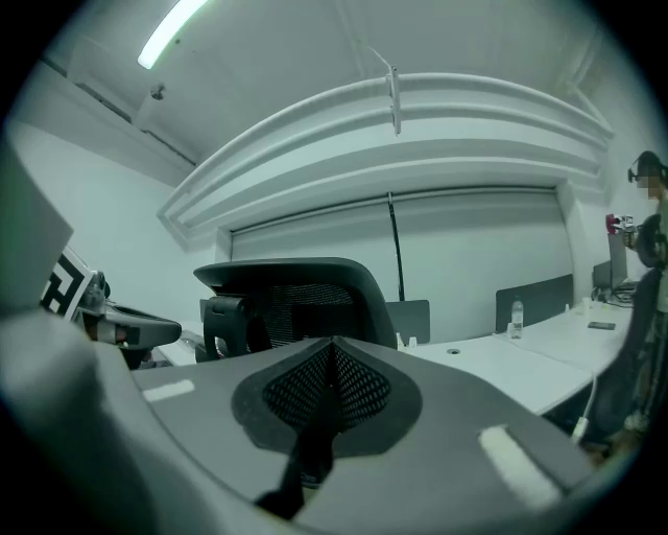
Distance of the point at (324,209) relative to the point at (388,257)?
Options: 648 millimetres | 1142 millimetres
648 millimetres
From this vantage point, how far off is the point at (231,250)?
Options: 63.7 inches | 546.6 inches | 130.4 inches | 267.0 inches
63.7 inches
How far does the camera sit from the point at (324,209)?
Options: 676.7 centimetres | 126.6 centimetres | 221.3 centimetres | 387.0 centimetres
126.6 centimetres
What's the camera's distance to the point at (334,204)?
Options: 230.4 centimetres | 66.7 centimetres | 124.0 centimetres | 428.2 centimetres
124.0 centimetres
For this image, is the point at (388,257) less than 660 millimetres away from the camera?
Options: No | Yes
No
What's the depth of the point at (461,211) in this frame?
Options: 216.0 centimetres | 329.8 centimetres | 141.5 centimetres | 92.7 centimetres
92.7 centimetres
